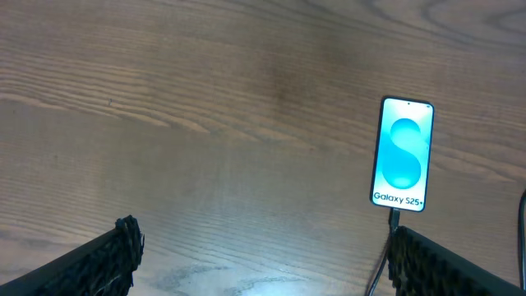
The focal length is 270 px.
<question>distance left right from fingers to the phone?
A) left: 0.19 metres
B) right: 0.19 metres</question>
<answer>B) right: 0.19 metres</answer>
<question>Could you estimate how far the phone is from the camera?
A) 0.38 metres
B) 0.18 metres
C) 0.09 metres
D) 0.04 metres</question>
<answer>A) 0.38 metres</answer>
